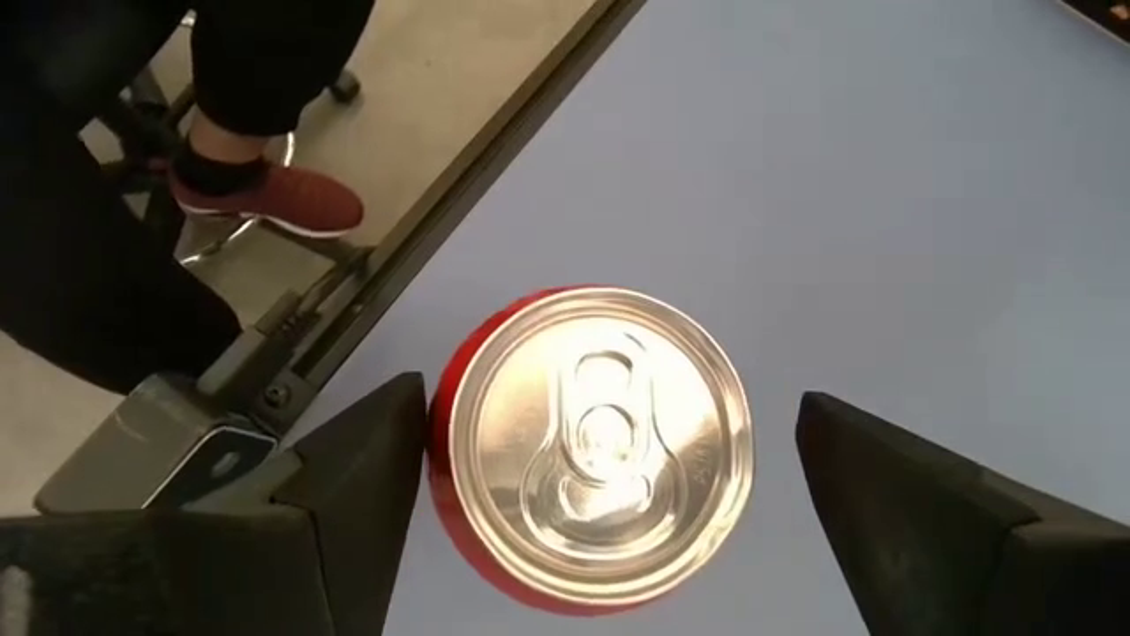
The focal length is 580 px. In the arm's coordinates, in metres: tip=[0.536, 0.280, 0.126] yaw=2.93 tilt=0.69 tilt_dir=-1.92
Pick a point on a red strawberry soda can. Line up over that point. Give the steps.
Red strawberry soda can: pixel (601, 451)
Where the gripper would land: (629, 420)
Error right in the picture ~ -0.007 m
Error up in the picture ~ -0.007 m
Picture right, in the arm's axes = (cos(yaw), sin(yaw)) = (cos(2.93), sin(2.93)) = (-0.978, 0.210)
Picture up, in the arm's axes = (-sin(yaw), cos(yaw)) = (-0.210, -0.978)
Move = error right * picture right + error up * picture up = -0.007 * (-0.978, 0.210) + (-0.007) * (-0.210, -0.978) = (0.008, 0.005) m
Goal = tip + move = (0.536, 0.280) + (0.008, 0.005) = (0.544, 0.285) m
Distance to move = sqrt(0.008**2 + 0.005**2) = 0.009 m
Lined up before the move (within 0.02 m)? 0.009 < 0.02, so yes
